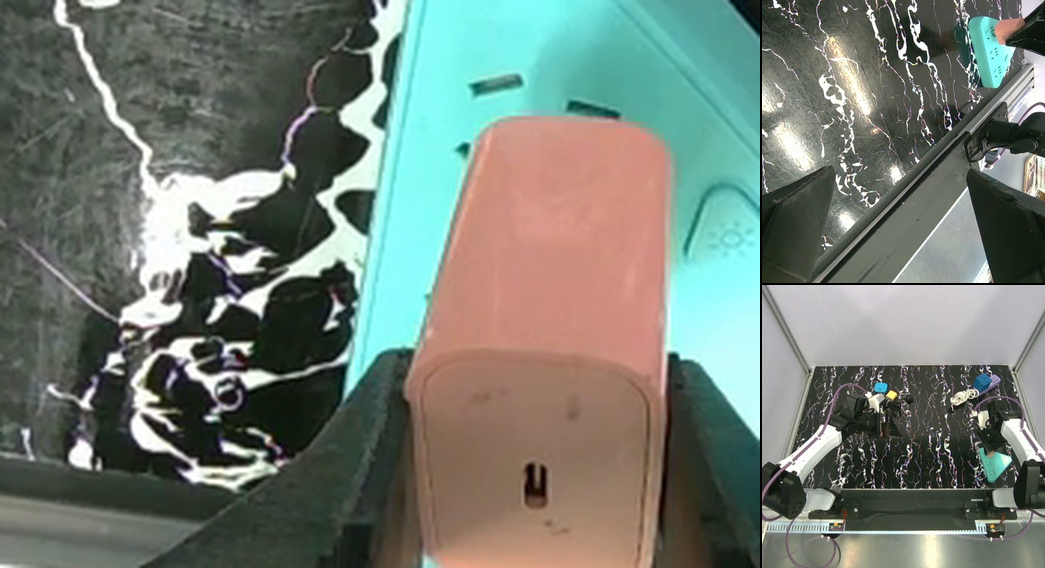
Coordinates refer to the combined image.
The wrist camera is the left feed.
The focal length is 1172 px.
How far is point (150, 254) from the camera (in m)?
0.222
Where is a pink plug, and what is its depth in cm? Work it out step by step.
Position in the image: (544, 358)
Endpoints: (419, 353), (666, 359)
Size in the image = sqrt((666 - 419)**2 + (359 - 353)**2) = 247 px
Physical size ~ 2.5 cm
Depth = focal length * physical size / size in the image = 1172 * 2.5 / 247 = 11.9 cm
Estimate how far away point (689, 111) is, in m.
0.165
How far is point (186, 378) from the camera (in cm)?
24.5
